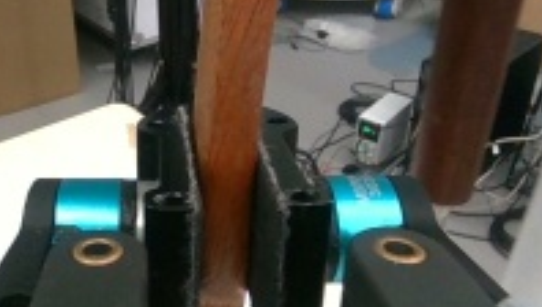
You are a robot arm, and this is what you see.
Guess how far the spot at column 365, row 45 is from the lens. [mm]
2756
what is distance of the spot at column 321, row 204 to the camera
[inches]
3.2
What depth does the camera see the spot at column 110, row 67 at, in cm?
239.6
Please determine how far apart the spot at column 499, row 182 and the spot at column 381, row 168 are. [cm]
31.6
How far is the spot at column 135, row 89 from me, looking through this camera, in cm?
221.3
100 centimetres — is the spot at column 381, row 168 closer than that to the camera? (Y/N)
N
